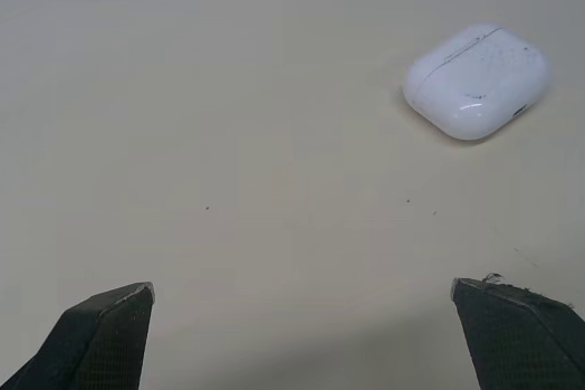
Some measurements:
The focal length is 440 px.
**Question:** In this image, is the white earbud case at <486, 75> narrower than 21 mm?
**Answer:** no

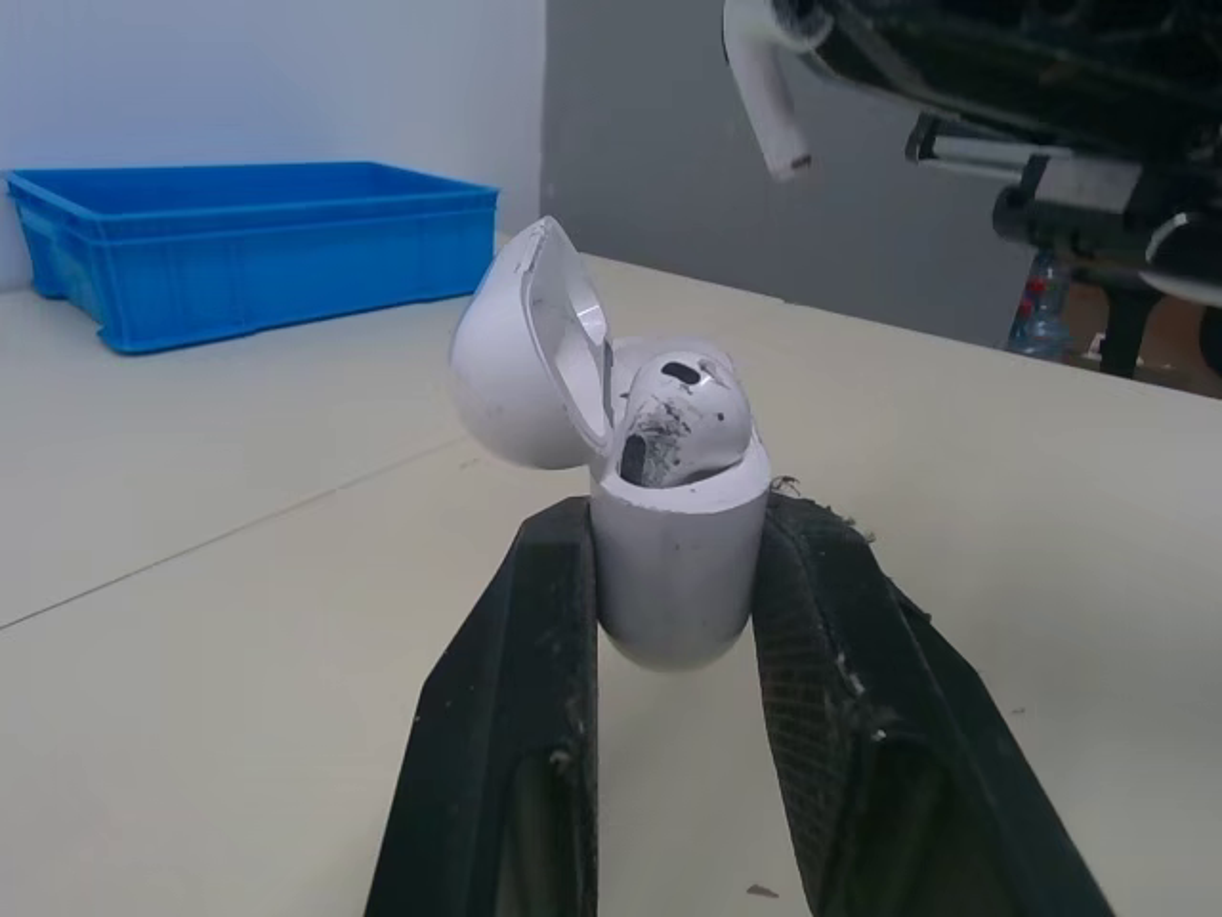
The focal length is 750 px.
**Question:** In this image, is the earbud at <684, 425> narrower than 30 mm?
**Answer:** yes

